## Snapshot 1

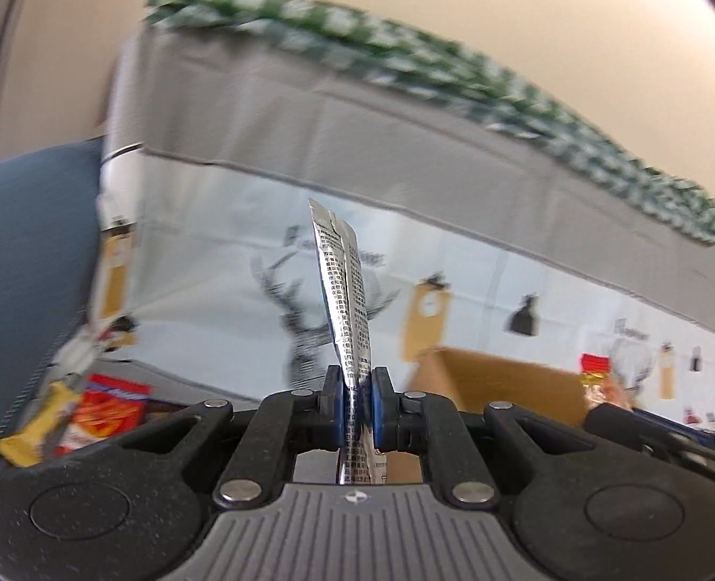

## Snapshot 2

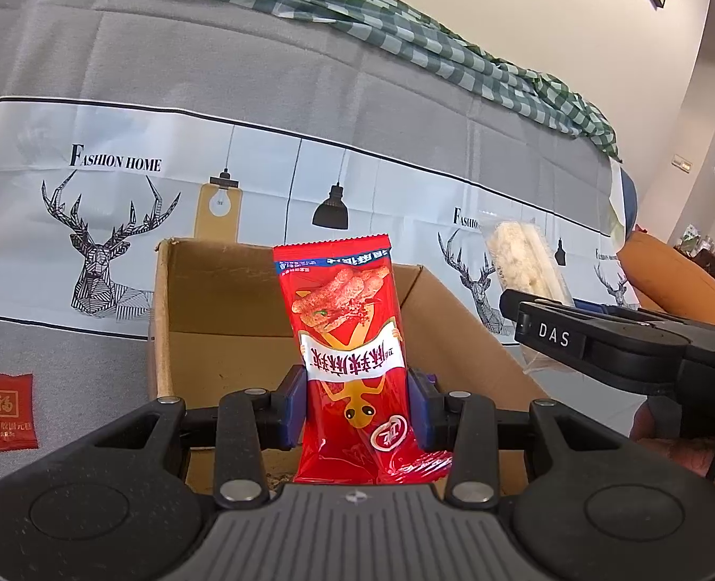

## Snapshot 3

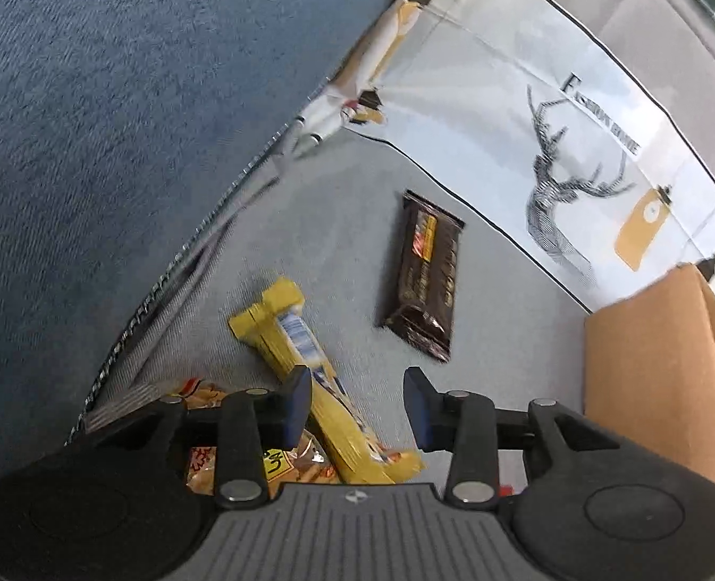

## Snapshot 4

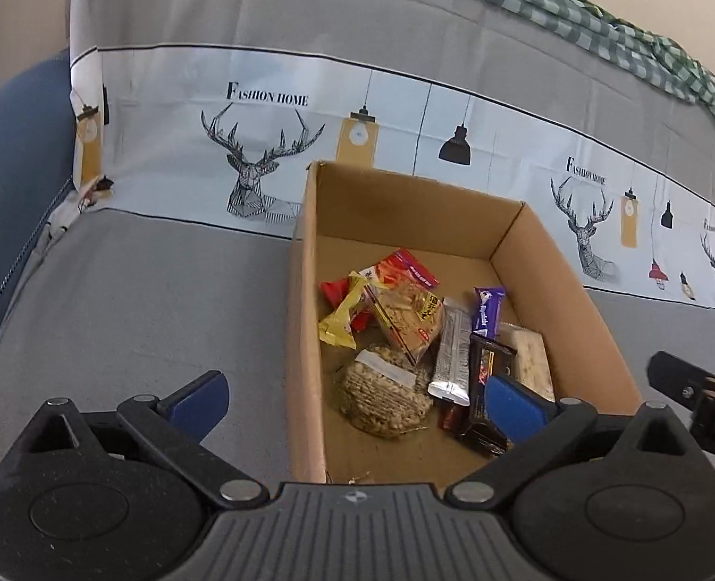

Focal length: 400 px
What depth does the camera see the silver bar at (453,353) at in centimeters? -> The camera is 37.3 cm from the silver bar at (453,353).
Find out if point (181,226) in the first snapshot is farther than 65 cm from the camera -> no
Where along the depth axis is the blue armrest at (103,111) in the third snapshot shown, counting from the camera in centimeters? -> Approximately 6.3 cm.
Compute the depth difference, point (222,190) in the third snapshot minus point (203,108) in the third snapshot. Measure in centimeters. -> By about 7.4 cm.
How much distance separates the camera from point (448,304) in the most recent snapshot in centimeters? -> Roughly 45.0 cm.
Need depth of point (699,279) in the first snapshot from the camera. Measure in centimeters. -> It's 73.3 cm away.
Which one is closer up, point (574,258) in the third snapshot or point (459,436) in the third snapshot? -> Looks like point (459,436) in the third snapshot.
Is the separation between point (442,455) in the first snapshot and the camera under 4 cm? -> no
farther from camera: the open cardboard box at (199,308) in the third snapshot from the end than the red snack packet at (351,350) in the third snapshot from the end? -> yes
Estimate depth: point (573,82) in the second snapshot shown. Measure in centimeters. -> Around 95.2 cm.
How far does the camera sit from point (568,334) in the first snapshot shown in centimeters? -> I'd estimate 60.9 cm.
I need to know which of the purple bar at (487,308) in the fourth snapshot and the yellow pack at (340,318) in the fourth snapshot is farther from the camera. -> I think the purple bar.
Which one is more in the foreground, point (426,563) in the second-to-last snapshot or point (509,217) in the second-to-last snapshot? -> It's point (426,563) in the second-to-last snapshot.
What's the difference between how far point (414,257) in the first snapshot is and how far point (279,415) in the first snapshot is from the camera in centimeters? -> The gap is 45.3 cm.
